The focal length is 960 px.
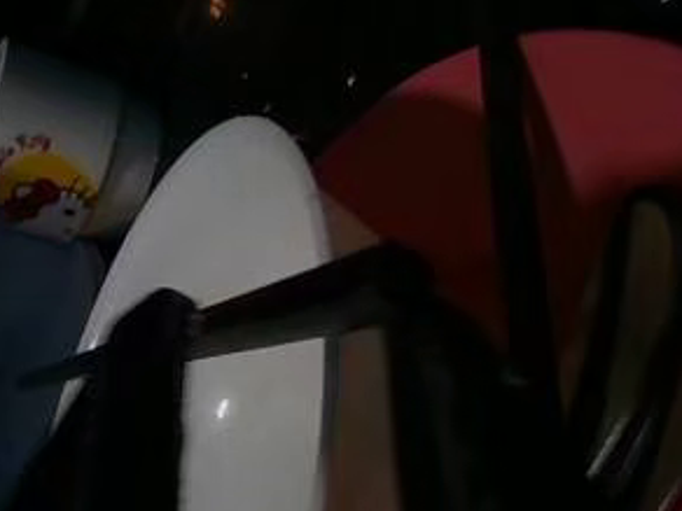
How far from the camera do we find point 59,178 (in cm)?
43.6

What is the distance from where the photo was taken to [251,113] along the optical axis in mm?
364

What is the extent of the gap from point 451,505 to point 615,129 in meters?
0.100

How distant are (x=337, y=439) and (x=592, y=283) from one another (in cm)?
5.8

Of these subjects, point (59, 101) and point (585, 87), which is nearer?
point (585, 87)

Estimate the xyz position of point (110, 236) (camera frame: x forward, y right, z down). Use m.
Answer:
(0.466, -0.115, -0.009)

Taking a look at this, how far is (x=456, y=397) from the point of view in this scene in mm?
84

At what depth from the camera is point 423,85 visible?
0.214m

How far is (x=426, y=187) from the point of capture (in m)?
0.211

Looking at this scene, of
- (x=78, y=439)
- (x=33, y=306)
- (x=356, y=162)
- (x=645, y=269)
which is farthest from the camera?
(x=33, y=306)

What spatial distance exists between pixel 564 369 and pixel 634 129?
4.0cm

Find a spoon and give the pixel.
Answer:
[645,355]

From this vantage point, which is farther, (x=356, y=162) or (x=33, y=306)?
(x=33, y=306)

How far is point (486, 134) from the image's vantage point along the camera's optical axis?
0.187 meters

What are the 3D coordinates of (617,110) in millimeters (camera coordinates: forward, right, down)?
(160, 44, -24)

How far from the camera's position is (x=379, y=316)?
0.100 m

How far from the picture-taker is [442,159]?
0.206 m
